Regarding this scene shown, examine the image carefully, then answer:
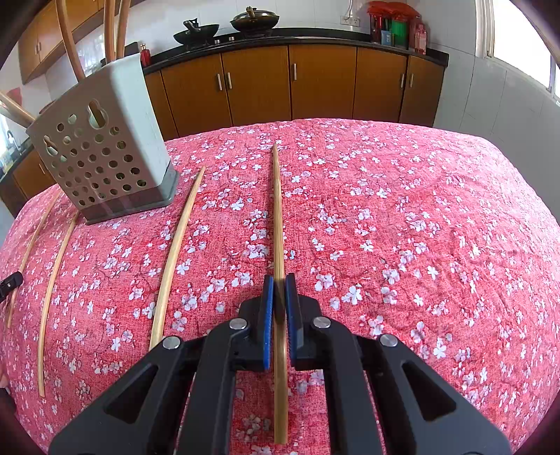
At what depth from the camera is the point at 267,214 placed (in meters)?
0.166

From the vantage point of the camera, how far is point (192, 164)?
0.738 feet

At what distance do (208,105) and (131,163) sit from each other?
120.4 centimetres

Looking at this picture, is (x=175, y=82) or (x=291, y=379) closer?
(x=291, y=379)

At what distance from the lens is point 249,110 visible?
3.802 ft

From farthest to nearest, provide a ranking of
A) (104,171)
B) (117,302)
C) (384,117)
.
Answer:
(384,117) > (104,171) > (117,302)

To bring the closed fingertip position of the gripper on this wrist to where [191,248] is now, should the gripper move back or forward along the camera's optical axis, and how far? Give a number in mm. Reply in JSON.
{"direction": "forward", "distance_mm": 19}

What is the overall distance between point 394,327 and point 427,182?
0.164 metres

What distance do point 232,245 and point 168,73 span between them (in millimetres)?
1310

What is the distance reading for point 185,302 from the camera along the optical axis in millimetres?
121

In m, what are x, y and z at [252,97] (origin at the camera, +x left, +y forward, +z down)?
(0.160, 1.096, -0.761)

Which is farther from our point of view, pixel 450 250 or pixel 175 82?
pixel 175 82

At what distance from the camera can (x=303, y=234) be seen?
0.151 m

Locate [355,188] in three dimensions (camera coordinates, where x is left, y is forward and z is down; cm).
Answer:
(-6.7, 18.1, -3.4)

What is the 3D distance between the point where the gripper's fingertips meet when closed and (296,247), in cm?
3.0

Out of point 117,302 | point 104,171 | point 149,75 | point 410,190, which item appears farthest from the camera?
point 149,75

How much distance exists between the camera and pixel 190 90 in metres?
0.998

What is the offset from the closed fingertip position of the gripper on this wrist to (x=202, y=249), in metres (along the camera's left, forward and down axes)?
(0.056, 0.018, -0.021)

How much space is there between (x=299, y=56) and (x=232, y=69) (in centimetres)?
37.7

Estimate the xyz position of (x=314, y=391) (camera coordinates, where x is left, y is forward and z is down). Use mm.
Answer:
(-18, 85, 82)

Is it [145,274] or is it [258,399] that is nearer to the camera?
[258,399]

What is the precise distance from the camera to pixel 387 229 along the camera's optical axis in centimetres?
14.9

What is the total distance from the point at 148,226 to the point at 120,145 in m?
0.075

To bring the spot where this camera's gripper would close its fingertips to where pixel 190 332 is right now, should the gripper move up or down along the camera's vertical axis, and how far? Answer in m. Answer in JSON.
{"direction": "down", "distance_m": 0.025}

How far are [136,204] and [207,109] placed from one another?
1.201m

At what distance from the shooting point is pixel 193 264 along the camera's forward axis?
0.455 feet
